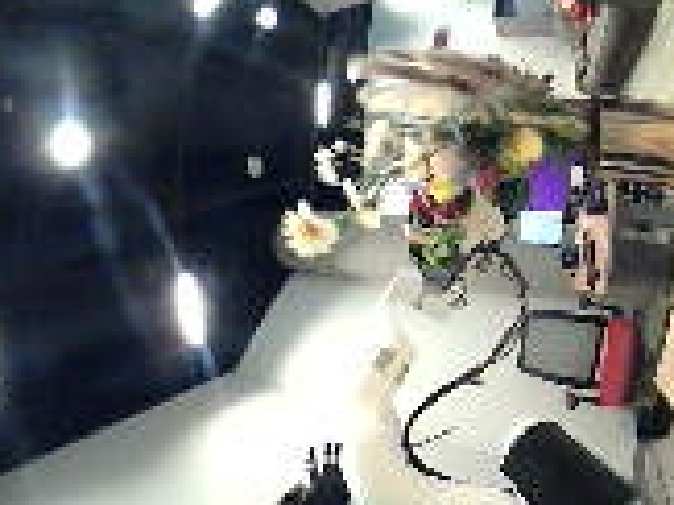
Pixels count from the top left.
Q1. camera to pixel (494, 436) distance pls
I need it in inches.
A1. 64.5

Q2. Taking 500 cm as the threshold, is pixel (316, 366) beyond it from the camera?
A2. nope

